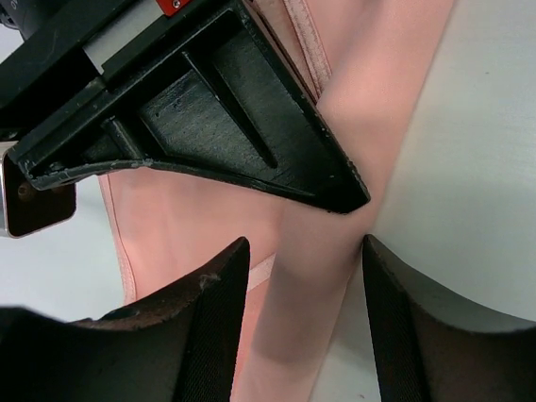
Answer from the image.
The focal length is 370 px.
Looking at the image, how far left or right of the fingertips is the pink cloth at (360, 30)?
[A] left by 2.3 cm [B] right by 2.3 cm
[B] right by 2.3 cm
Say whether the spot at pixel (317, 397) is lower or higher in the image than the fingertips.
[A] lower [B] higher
[A] lower
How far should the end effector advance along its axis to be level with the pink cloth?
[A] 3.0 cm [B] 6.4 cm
[B] 6.4 cm
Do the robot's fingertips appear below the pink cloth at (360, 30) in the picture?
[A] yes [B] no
[A] yes
